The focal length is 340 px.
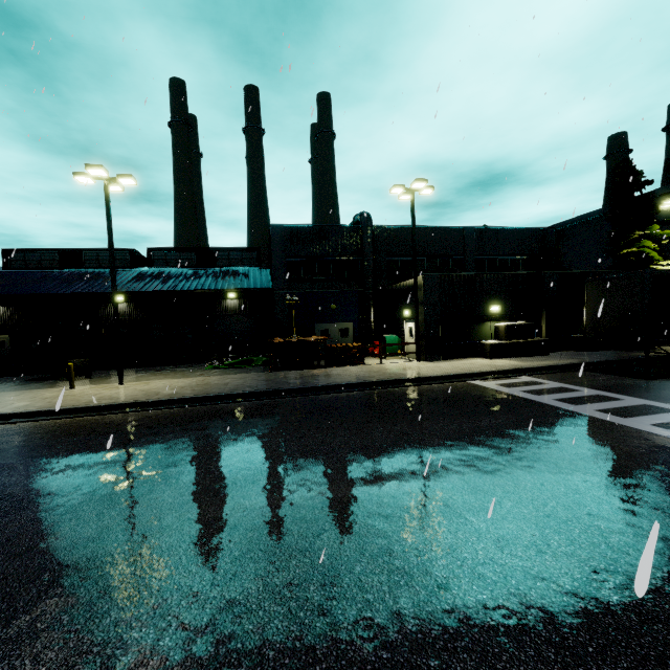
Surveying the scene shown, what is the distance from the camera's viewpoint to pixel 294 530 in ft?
15.1

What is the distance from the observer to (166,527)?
482 cm

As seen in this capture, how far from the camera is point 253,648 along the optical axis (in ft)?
9.66

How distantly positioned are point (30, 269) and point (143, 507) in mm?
36631

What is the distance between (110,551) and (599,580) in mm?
5746

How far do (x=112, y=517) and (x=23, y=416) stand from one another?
31.1 ft

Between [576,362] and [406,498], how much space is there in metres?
15.2

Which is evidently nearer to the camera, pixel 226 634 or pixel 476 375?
pixel 226 634

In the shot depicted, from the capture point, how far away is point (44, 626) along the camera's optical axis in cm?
327

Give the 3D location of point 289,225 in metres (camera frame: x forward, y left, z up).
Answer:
(25.30, 3.44, 8.26)

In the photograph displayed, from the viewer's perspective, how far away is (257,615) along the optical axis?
10.8ft

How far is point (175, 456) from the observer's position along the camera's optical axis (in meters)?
7.45

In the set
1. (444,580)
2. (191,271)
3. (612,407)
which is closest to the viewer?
(444,580)

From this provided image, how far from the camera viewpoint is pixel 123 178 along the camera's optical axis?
1557 cm

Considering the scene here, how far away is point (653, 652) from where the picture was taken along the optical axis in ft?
9.01

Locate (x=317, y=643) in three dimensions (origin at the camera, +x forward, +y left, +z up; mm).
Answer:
(2965, 153, -2729)

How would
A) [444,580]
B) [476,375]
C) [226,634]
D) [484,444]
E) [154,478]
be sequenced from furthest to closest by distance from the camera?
1. [476,375]
2. [484,444]
3. [154,478]
4. [444,580]
5. [226,634]

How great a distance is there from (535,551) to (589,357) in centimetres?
1790

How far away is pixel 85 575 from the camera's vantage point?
394 centimetres

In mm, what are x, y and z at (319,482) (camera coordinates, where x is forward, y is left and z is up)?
(5953, 270, -2614)

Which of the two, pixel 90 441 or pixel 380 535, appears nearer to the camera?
pixel 380 535

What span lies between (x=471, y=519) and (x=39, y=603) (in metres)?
5.16

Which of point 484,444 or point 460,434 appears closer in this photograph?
point 484,444
